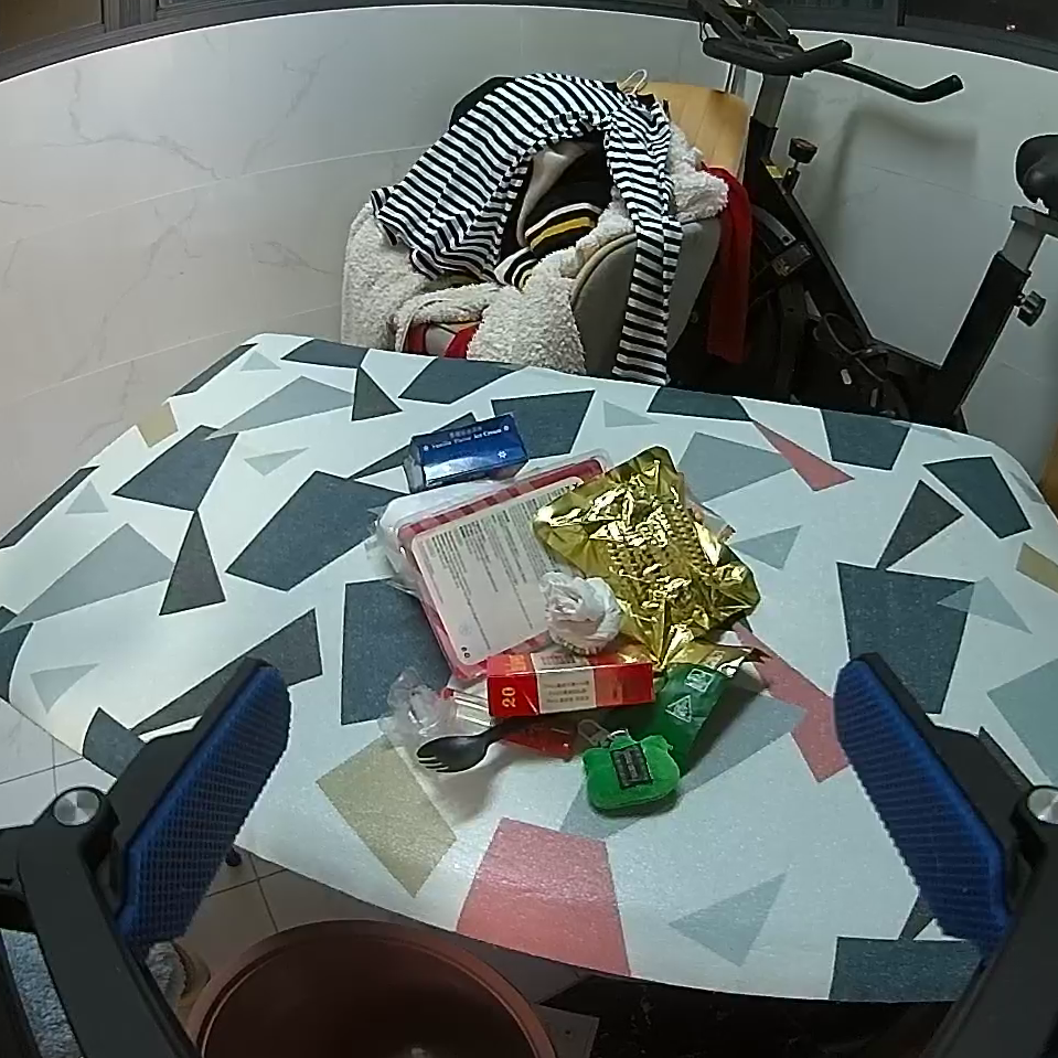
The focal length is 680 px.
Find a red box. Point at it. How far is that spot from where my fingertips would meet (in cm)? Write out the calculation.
Where the fingertips would meet: pixel (569, 664), depth ≈ 12.9 cm
Red box: pixel (530, 683), depth ≈ 34.3 cm
Forward = object depth - fingertip depth = 34.3 - 12.9 = 21.4 cm
Right of the fingertips ≈ -1.9 cm
Down from the fingertips ≈ 7.1 cm
Distance = √(forward² + right² + down²) = √(21.4² + (-1.9)² + 7.1²) = 22.6 cm
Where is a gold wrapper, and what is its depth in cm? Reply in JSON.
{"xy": [628, 529], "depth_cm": 44.1}
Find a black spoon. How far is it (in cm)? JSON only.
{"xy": [450, 752], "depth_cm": 32.2}
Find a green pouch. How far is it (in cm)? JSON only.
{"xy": [628, 772], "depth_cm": 32.4}
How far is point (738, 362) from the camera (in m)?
1.208
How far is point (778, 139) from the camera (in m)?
1.451
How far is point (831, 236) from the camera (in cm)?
141.9
